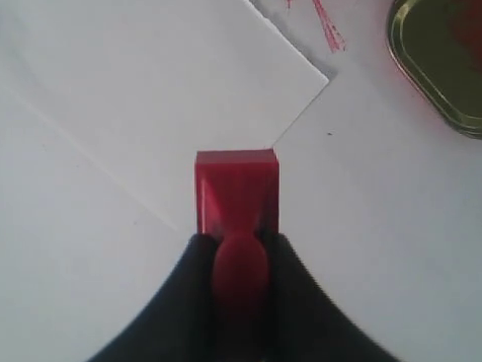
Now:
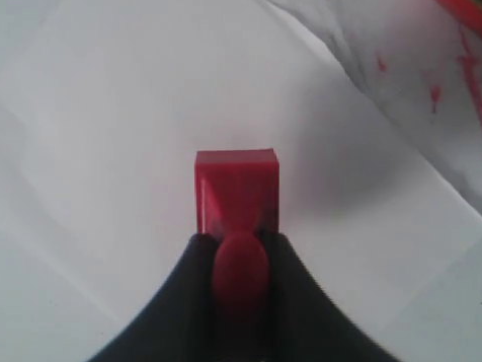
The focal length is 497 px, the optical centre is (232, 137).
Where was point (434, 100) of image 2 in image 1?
[288, 0]
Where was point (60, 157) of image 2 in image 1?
[46, 44]
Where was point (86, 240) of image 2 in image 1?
[65, 101]
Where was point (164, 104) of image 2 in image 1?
[115, 7]
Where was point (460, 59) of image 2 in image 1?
out of view
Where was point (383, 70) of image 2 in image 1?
out of view
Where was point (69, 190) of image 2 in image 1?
[53, 66]
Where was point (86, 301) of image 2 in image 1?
[66, 143]
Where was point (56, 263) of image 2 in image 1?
[45, 117]
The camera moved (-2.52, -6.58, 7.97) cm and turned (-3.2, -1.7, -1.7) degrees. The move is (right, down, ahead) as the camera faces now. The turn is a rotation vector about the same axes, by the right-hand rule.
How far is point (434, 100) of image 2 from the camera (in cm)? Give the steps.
In image 1: (288, 0)
Lens distortion: small
Without the rotation = (288, 0) rotated by (3.2, 1.7, 1.7) degrees = (309, -29)
Shift in y = -29 - 100 = -129 px
Pixels from centre = -29 - 137 = -166 px
Depth = (focal length * move down - pixels from centre * move ahead) / shift = (497 * (-6.58) - (-166) * 7.97) / (-129) = (-3270.26 - (-1323.02)) / (-129) = -1947.24 / (-129) = 15.1 cm
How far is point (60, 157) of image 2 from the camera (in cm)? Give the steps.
In image 1: (46, 44)
Lens distortion: small
Without the rotation = (46, 44) rotated by (3.2, 1.7, 1.7) degrees = (64, 11)
Shift in y = 11 - 157 = -146 px
Pixels from centre = 11 - 137 = -126 px
Depth = (focal length * move down - pixels from centre * move ahead) / shift = (497 * (-6.58) - (-126) * 7.97) / (-146) = (-3270.26 - (-1004.22)) / (-146) = -2266.04 / (-146) = 15.5 cm
